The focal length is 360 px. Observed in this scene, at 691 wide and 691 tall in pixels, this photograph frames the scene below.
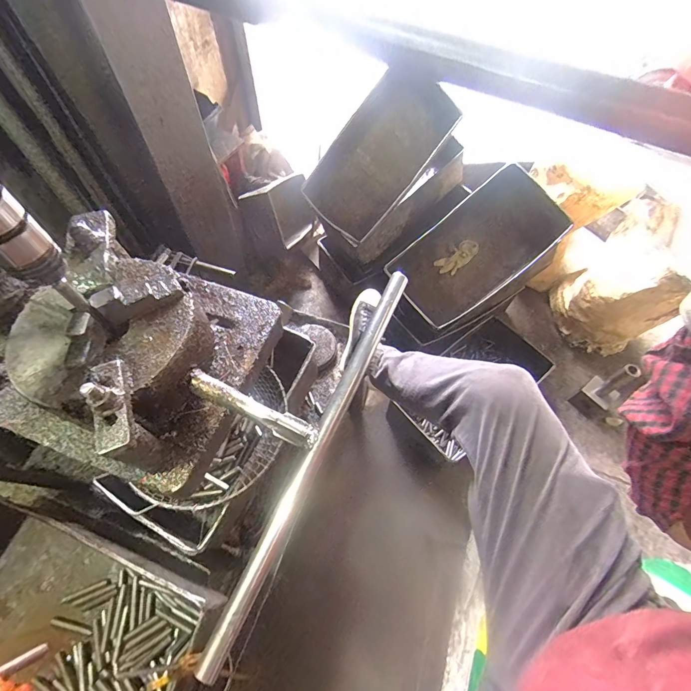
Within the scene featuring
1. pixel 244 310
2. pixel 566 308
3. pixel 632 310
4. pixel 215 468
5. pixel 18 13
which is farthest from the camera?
pixel 566 308

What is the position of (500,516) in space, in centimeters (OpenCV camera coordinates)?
(22.5, 24.8, 52.8)

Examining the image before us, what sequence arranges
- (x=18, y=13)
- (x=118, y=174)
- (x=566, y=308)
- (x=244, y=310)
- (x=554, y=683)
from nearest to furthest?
(x=554, y=683), (x=244, y=310), (x=18, y=13), (x=118, y=174), (x=566, y=308)

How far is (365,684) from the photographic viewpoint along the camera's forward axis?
3.413ft

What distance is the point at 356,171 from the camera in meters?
1.523

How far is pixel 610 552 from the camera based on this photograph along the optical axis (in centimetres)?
45.9

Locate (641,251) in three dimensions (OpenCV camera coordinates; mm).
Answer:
(955, -302, 1169)

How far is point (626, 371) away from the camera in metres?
1.273

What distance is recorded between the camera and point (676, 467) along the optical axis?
0.317 m

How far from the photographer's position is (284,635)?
3.580 ft

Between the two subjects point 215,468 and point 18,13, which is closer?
point 215,468

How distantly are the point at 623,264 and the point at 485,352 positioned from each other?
55.8 centimetres

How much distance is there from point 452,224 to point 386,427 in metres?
0.852

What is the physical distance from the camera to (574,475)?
0.511m

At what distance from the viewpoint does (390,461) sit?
4.354ft

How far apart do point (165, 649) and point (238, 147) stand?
1.618m

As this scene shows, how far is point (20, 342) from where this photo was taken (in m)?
0.393

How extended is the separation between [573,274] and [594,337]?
1.084ft

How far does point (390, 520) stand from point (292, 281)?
1134 millimetres

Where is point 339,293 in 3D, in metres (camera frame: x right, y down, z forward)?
(-0.030, -0.250, 1.737)

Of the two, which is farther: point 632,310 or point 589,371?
point 589,371

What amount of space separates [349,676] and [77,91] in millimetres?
1779

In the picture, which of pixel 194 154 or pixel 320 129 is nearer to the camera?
pixel 194 154
